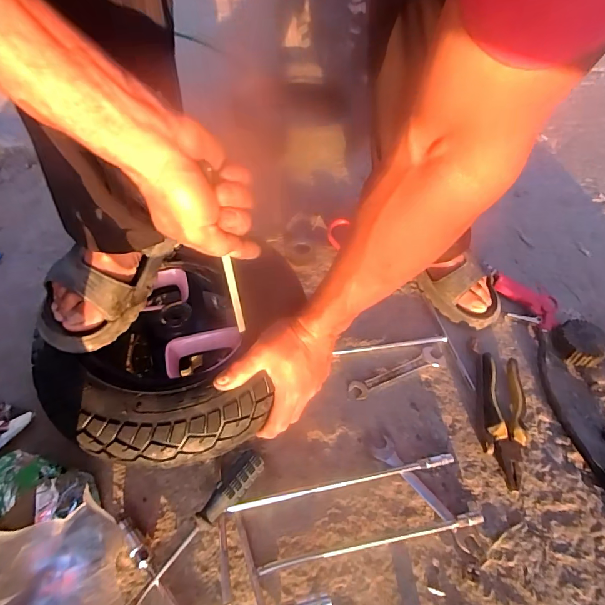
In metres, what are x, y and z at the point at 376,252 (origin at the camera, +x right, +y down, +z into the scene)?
(0.061, -0.042, 0.337)

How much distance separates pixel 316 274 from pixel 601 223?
2.165 ft

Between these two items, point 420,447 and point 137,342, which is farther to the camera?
point 137,342

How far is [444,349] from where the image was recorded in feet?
2.08

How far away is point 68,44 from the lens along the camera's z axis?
0.836 feet

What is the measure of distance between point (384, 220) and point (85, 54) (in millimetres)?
231

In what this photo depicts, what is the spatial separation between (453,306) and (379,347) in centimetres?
14.5

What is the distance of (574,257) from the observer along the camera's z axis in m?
0.81

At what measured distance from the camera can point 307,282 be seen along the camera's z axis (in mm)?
721

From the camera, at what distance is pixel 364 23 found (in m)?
1.05

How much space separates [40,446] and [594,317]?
855 mm

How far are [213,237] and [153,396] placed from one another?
208mm

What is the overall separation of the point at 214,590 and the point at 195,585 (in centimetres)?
2.0

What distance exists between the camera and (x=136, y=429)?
430mm

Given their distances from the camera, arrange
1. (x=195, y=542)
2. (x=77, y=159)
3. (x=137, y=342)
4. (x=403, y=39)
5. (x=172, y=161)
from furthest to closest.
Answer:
(x=137, y=342) > (x=403, y=39) > (x=195, y=542) > (x=77, y=159) > (x=172, y=161)

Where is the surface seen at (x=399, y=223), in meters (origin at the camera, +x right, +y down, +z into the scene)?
(0.074, -0.060, 0.311)

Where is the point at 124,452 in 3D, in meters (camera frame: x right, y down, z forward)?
(-0.188, 0.159, 0.431)

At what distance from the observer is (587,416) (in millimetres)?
590

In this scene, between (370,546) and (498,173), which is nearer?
(498,173)

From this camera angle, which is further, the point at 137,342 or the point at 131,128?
the point at 137,342

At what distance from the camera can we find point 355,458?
51.9 cm

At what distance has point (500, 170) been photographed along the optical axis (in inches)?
10.00

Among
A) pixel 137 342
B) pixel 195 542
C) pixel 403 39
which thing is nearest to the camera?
pixel 195 542
